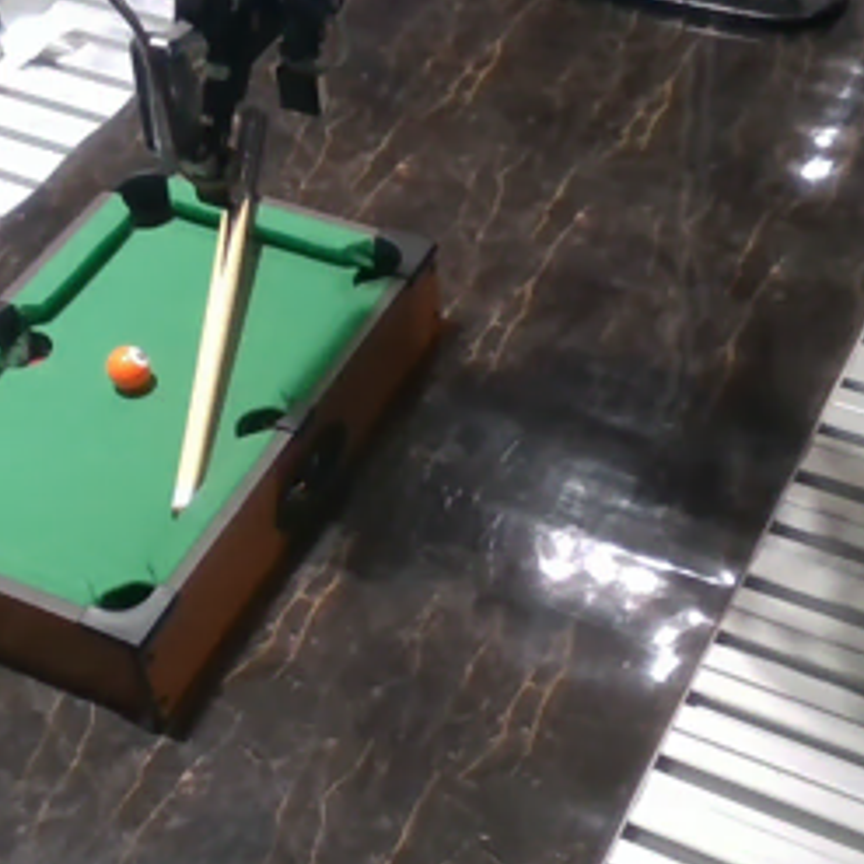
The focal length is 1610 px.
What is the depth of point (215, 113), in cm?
76.3
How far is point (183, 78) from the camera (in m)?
0.729
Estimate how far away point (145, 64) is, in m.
0.729
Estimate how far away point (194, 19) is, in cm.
74.0
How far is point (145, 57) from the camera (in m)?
0.727
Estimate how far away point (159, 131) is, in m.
0.758
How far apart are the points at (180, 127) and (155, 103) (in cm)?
1.5
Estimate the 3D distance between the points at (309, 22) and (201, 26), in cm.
8.3
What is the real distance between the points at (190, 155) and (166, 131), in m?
0.018
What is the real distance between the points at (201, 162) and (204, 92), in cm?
3.4
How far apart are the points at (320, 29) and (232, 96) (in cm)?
8.8
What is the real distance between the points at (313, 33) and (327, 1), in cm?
2.0
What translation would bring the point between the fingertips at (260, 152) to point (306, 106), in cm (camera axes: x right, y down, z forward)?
2.1, -2.9, 2.3
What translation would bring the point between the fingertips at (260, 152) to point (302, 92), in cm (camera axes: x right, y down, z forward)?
2.0, -3.5, 1.8
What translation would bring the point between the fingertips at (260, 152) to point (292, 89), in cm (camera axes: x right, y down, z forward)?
1.4, -3.7, 1.9
